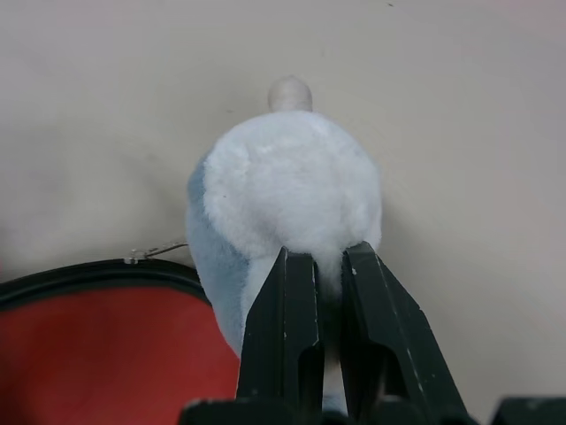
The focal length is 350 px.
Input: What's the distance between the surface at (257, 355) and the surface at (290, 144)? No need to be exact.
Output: 0.05 m
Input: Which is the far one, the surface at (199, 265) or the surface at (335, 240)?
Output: The surface at (199, 265)
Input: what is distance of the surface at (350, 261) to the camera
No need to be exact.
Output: 0.08 m
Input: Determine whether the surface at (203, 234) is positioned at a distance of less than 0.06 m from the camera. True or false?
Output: False
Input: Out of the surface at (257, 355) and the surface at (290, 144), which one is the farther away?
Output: The surface at (290, 144)
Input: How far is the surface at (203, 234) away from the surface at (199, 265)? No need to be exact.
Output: 0.01 m
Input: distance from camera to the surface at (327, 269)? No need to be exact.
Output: 0.08 m
